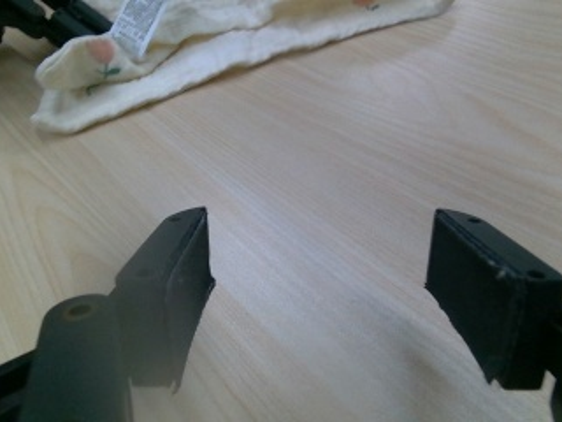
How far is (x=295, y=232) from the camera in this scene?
0.524 ft

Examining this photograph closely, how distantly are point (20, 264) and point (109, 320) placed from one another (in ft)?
0.477

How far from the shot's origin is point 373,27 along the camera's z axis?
0.776 ft

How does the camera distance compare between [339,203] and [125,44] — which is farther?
[125,44]

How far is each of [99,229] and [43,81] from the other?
115 mm

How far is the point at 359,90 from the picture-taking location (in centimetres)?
20.4

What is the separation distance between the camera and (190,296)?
83mm

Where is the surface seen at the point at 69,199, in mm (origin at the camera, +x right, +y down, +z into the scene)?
(-108, -6, 195)

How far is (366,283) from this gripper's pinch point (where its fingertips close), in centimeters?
4.1

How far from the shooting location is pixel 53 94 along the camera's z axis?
0.242 meters

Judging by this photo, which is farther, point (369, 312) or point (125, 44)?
point (125, 44)

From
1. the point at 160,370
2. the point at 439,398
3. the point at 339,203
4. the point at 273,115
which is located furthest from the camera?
the point at 273,115

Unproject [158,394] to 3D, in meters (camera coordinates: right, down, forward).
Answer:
(-0.042, 0.064, 0.131)

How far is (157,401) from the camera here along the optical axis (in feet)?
0.428

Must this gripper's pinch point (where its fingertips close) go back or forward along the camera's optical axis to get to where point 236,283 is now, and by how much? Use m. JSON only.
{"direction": "forward", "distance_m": 0.039}

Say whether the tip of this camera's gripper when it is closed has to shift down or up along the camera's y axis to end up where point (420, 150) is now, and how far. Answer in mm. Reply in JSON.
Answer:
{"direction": "up", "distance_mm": 36}

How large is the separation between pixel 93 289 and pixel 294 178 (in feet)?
0.325

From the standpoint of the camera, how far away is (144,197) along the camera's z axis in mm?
186

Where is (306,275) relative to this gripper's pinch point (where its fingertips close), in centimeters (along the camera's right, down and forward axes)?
(0.0, 1.6, 3.5)

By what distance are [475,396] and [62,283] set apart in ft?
0.538

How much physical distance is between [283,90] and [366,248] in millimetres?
110

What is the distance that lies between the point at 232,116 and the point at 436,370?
155 mm

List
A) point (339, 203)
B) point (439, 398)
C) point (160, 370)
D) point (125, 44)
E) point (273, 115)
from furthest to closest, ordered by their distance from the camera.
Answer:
point (125, 44) → point (273, 115) → point (339, 203) → point (439, 398) → point (160, 370)

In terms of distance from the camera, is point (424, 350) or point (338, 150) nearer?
point (424, 350)

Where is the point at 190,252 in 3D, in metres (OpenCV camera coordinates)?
(-0.020, 0.009, 0.083)

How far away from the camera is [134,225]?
0.580 ft

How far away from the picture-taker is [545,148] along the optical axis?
0.162 m
